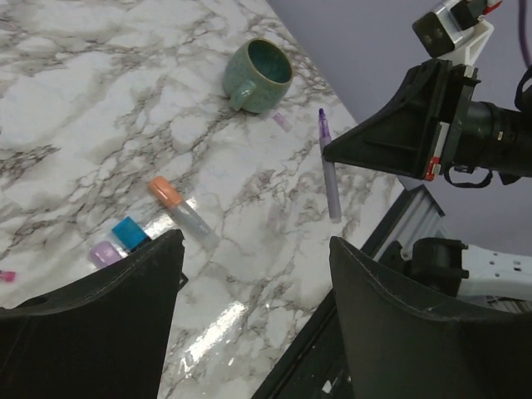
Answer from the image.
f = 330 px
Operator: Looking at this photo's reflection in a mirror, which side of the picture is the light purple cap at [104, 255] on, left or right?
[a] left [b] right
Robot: b
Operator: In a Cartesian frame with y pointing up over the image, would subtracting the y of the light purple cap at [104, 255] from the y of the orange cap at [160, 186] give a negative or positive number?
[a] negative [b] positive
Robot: b
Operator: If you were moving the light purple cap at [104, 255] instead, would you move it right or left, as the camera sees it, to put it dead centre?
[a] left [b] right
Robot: b
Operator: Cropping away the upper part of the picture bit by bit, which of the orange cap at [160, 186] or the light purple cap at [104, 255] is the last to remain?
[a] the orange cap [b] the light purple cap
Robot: b
